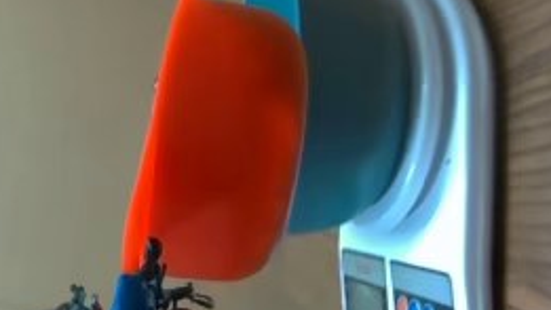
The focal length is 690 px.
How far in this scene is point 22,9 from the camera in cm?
109.4

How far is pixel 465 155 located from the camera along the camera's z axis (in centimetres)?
34.2

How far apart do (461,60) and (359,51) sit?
0.169 feet

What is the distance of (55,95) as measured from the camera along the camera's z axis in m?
1.120

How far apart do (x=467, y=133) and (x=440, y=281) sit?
7.2 cm

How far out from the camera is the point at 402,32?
1.152 ft

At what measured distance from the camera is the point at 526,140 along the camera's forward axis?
334mm

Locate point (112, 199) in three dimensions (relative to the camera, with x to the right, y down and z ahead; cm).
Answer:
(-27.8, 7.6, 115.5)

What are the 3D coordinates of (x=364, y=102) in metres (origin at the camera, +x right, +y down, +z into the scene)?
(0.040, -0.025, 0.332)

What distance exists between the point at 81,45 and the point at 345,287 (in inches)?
31.43

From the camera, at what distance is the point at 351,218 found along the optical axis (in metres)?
0.382

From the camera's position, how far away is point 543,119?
1.063 feet

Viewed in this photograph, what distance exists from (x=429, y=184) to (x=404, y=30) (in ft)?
0.252

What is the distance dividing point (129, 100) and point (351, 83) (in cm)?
87.3

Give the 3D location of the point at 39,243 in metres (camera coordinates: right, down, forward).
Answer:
(-0.401, 0.152, 1.132)

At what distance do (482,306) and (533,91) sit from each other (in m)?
0.099

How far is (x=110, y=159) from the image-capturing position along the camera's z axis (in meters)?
1.150

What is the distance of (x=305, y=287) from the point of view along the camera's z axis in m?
0.608
